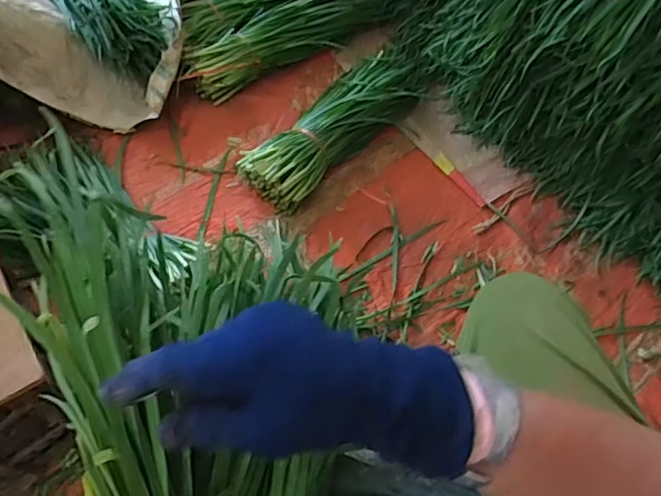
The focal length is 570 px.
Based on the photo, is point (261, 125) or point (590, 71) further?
point (261, 125)

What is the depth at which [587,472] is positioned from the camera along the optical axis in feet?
0.960

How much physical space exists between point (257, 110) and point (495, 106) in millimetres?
450

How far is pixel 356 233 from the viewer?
99.0cm

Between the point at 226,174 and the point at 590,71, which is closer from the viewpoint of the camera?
the point at 590,71

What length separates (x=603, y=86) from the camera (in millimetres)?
886

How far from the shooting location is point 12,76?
0.974 m

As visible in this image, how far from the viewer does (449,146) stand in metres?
1.075

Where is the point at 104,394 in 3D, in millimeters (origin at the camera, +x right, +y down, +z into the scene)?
(-114, 74, 286)

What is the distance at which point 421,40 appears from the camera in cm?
114.1

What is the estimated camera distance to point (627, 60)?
2.764 feet

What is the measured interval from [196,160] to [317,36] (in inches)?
13.99

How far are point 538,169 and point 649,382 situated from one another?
0.399m

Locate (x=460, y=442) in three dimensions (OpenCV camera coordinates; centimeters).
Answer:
(6.4, 9.5, 27.9)

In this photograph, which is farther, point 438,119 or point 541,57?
point 438,119

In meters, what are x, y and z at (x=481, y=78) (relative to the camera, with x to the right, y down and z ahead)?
(0.270, -0.303, 1.006)

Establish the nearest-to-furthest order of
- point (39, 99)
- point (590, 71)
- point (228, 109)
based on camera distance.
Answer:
1. point (590, 71)
2. point (39, 99)
3. point (228, 109)

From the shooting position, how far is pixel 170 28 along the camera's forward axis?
1053mm

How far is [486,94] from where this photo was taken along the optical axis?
1.015 metres

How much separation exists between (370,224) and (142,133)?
0.468 meters

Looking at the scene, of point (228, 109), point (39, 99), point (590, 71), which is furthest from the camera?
point (228, 109)

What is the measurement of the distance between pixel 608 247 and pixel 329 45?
659 millimetres

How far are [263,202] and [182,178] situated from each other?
164 millimetres
